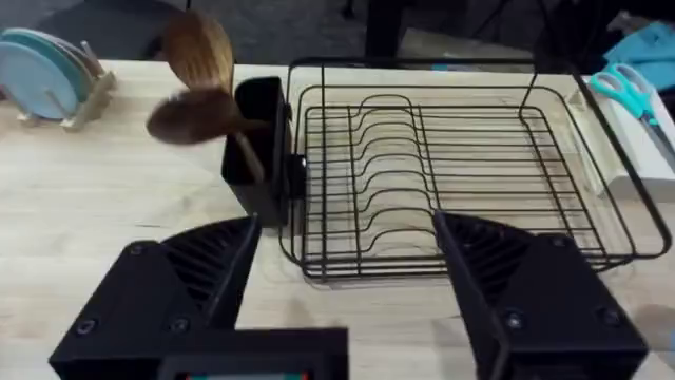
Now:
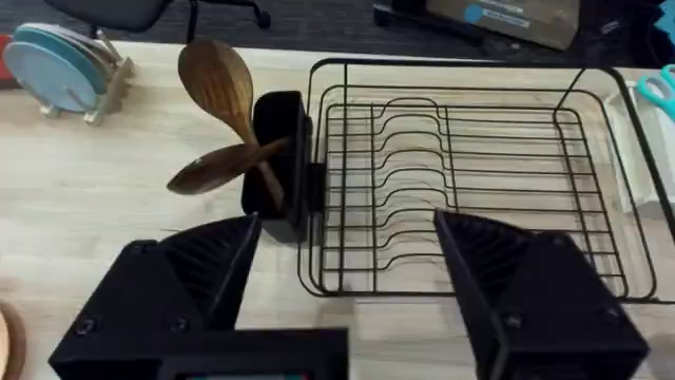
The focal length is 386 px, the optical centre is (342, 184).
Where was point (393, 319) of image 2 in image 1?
[380, 300]
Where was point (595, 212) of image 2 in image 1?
[568, 193]
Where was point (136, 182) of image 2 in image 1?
[113, 181]
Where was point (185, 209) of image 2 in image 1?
[162, 205]
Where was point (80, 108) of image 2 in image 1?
[59, 114]
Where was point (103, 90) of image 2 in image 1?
[84, 98]
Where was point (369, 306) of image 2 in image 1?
[354, 289]
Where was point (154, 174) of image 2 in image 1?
[132, 175]
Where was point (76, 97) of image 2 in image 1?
[56, 101]
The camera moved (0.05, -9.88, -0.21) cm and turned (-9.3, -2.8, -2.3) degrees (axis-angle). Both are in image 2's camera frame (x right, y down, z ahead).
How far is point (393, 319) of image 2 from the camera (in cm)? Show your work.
In image 1: (380, 300)
Lens distortion: small
Without the rotation = (380, 300) rotated by (9.3, 2.8, 2.3) degrees = (394, 237)
Parallax in y = 237 - 319 = -82 px
Pixels from centre = 237 - 184 = 53 px
Depth = (focal length × move down - pixels from centre × move ahead) / parallax = (386 × (-9.88) - 53 × (-0.21)) / (-82) = (-3813.68 - (-11.13)) / (-82) = -3802.55 / (-82) = 46.4 cm
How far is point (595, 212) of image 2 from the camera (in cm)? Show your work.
In image 1: (568, 193)
Lens distortion: small
Without the rotation = (568, 193) rotated by (9.3, 2.8, 2.3) degrees = (597, 139)
Parallax in y = 139 - 212 = -73 px
Pixels from centre = 139 - 184 = -45 px
Depth = (focal length × move down - pixels from centre × move ahead) / parallax = (386 × (-9.88) - (-45) × (-0.21)) / (-73) = (-3813.68 - 9.45) / (-73) = -3823.13 / (-73) = 52.4 cm
